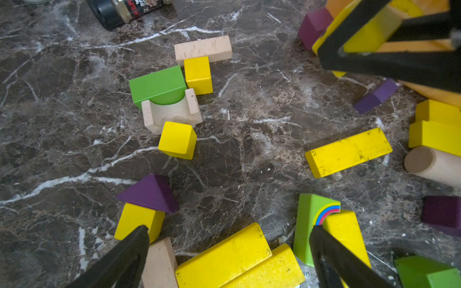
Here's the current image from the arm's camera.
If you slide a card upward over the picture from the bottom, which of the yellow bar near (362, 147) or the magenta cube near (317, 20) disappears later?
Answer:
The magenta cube
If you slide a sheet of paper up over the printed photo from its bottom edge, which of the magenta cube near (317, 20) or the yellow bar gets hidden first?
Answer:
The yellow bar
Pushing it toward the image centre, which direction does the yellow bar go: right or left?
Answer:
Left
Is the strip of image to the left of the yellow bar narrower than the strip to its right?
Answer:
No
